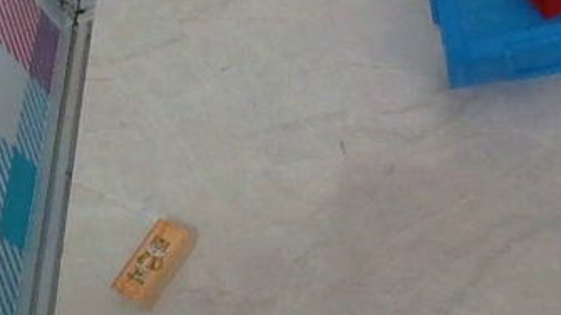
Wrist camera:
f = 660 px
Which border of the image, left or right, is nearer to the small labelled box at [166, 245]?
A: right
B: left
B

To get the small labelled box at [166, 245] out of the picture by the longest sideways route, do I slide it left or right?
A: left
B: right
B

